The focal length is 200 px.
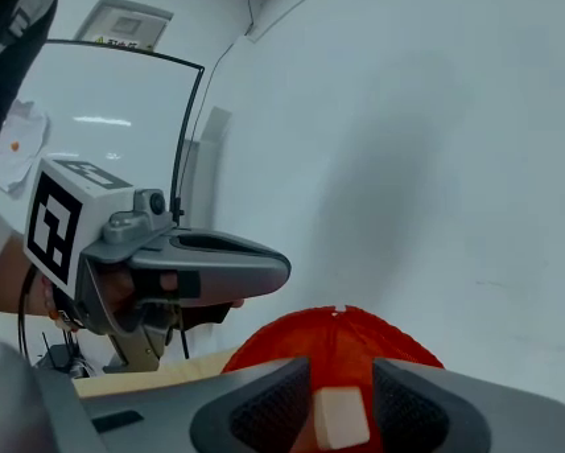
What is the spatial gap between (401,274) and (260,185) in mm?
528

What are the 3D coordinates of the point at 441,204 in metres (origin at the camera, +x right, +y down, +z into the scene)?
(0.236, -0.043, 0.242)

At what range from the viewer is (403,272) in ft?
0.92

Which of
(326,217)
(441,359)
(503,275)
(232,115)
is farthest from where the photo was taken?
(232,115)

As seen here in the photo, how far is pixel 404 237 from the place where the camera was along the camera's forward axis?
0.940ft

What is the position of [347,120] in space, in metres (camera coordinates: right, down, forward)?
(0.132, -0.239, 0.410)

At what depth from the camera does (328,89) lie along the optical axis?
473 millimetres

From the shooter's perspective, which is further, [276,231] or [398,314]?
[276,231]

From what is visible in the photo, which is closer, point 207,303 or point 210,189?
point 207,303

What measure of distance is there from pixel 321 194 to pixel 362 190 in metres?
0.11

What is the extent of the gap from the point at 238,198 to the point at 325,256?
1.689 feet

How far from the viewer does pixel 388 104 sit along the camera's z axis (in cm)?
33.1

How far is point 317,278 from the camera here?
1.445 ft

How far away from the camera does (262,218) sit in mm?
660

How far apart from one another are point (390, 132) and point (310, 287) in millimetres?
373

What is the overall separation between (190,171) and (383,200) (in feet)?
3.38

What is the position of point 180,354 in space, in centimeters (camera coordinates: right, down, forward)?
(-63.3, 69.8, 101.3)

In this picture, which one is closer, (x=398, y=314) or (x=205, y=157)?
(x=398, y=314)

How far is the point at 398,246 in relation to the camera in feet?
0.96

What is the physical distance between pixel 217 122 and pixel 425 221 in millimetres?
1101

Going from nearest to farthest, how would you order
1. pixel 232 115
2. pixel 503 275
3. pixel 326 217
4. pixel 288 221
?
pixel 503 275 < pixel 326 217 < pixel 288 221 < pixel 232 115

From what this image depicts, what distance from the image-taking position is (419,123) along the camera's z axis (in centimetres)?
28.0

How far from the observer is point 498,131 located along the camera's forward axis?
175 millimetres
